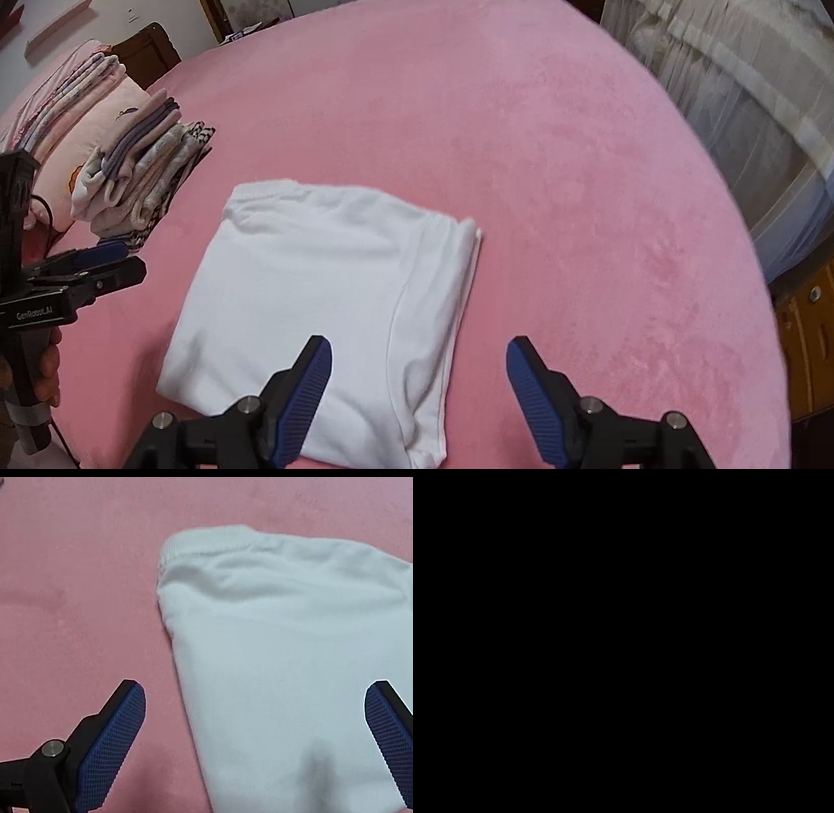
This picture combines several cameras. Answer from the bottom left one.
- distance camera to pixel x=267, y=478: 12.7 in
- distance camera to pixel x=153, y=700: 8.5 in
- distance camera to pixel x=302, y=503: 12.1 in
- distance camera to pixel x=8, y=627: 9.1 in
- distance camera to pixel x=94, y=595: 9.7 in
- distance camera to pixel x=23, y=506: 11.6 in
